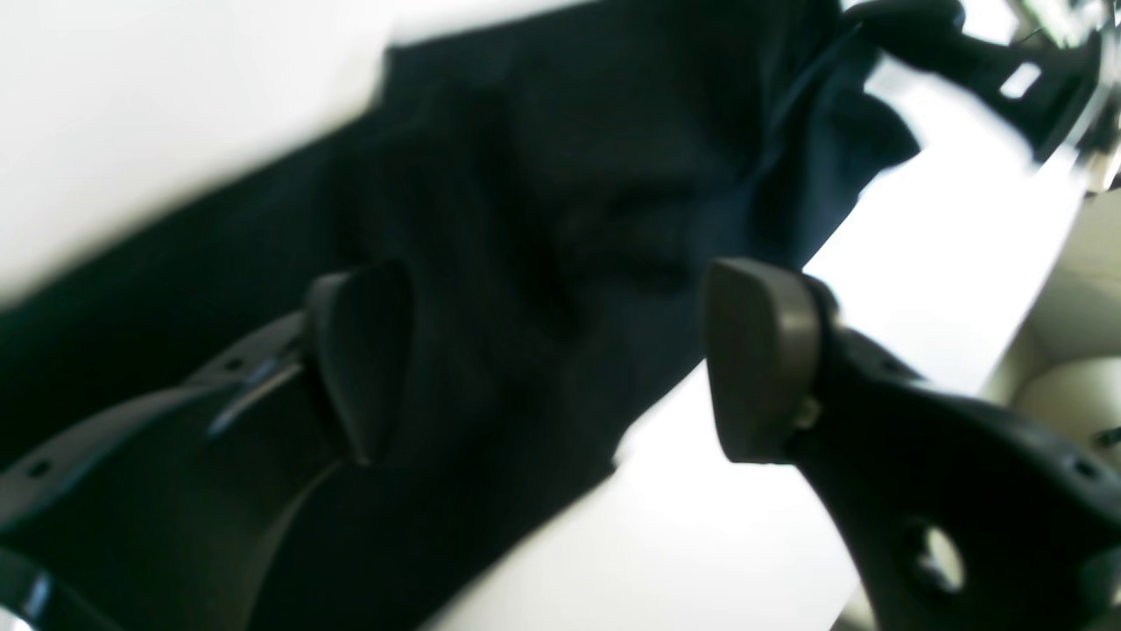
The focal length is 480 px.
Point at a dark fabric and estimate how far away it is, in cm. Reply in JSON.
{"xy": [601, 143], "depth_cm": 18.7}
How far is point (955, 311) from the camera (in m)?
0.262
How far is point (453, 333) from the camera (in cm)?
16.5
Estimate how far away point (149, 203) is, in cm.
15.7
